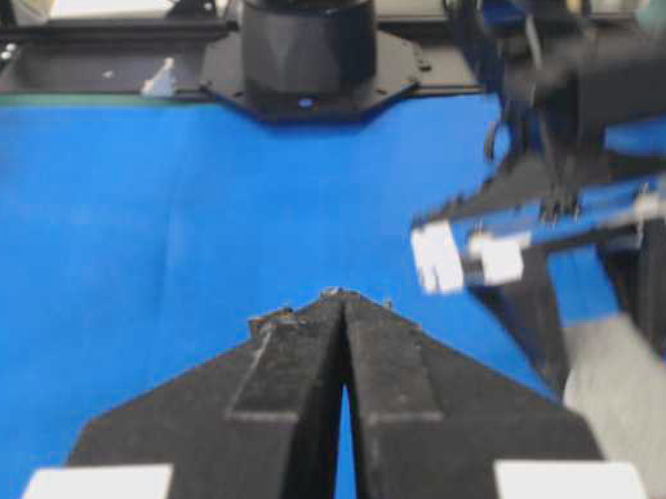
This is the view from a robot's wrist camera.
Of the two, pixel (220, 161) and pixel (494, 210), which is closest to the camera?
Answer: pixel (494, 210)
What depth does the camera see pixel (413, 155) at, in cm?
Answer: 70.2 centimeters
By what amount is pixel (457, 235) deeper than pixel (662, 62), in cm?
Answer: 5.8 centimeters
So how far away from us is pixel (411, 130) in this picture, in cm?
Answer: 73.4 centimeters
